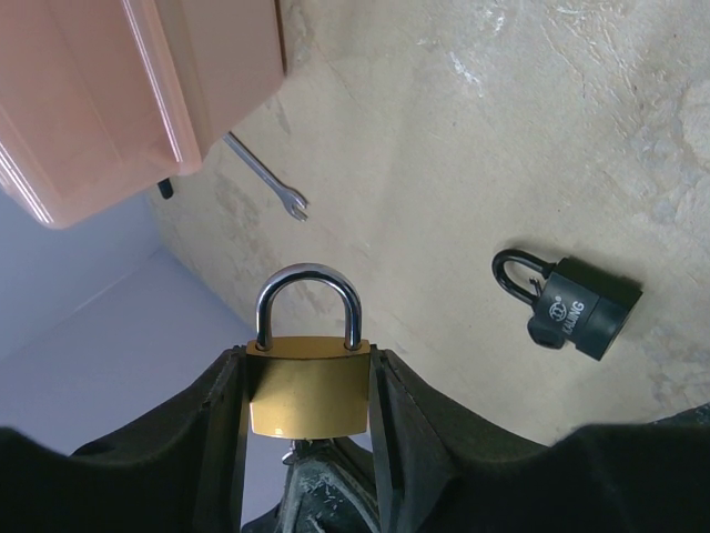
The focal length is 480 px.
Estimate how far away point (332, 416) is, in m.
0.15
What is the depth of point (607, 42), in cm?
21.5
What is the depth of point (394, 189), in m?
0.38
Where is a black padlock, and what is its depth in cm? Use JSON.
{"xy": [581, 304], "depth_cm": 28.6}
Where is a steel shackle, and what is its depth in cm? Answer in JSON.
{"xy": [307, 271], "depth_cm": 13.7}
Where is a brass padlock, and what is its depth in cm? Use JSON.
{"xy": [307, 371], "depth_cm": 13.9}
